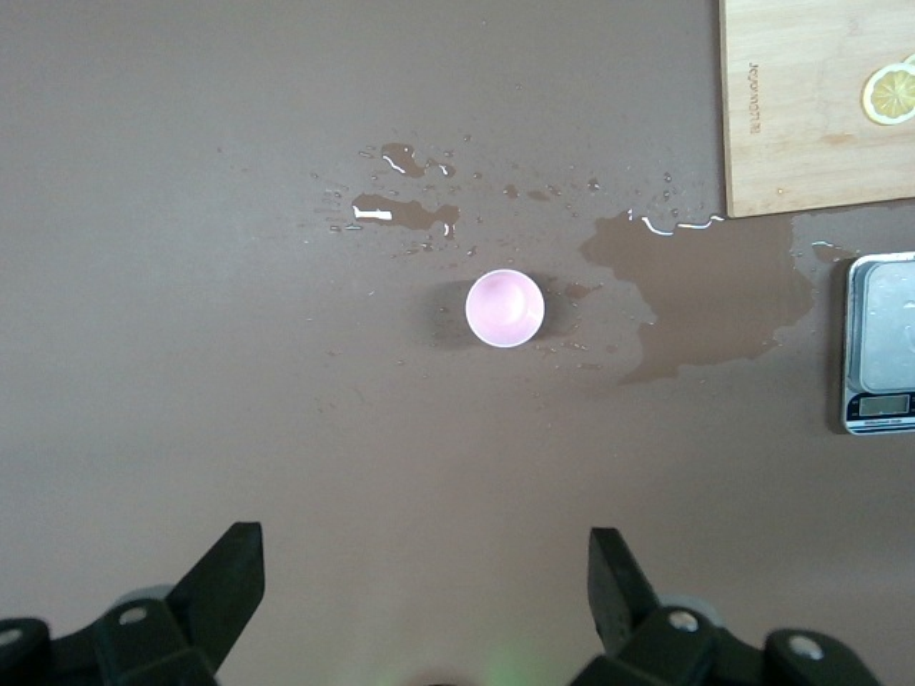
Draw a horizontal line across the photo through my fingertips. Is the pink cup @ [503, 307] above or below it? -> above
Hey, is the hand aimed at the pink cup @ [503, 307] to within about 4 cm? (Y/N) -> N
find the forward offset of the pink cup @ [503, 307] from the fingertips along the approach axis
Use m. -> 0.416 m
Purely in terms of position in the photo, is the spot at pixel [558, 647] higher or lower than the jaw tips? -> lower
